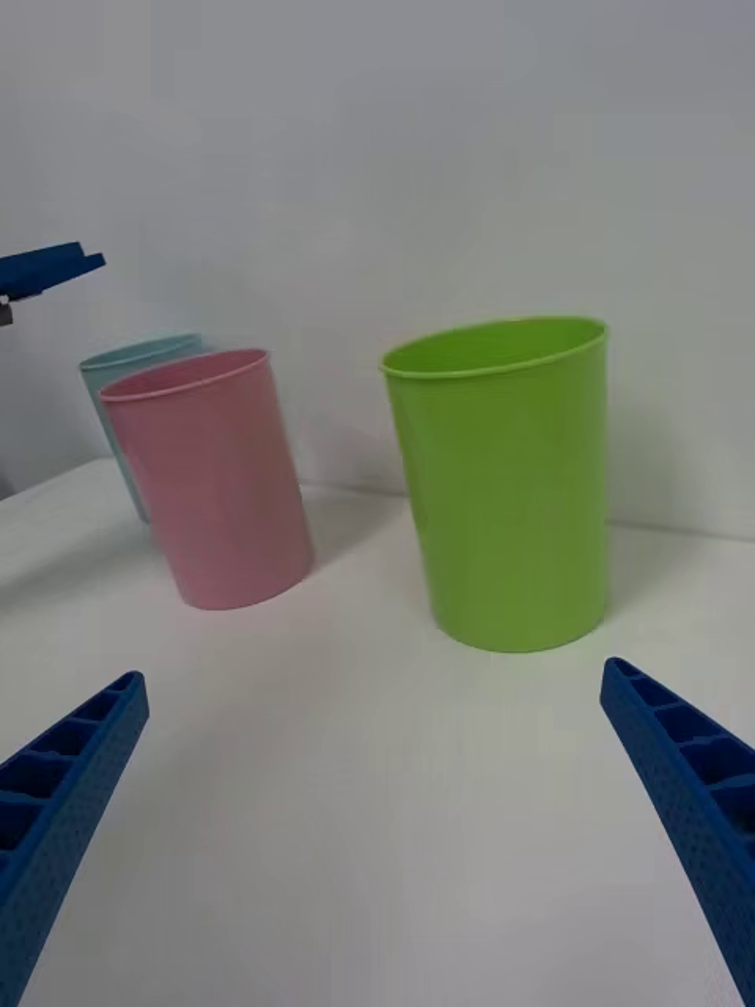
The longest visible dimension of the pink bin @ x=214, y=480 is 26.2 centimeters.
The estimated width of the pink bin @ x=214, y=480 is 14.0 centimeters.
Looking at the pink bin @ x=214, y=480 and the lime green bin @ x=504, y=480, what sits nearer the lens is the lime green bin.
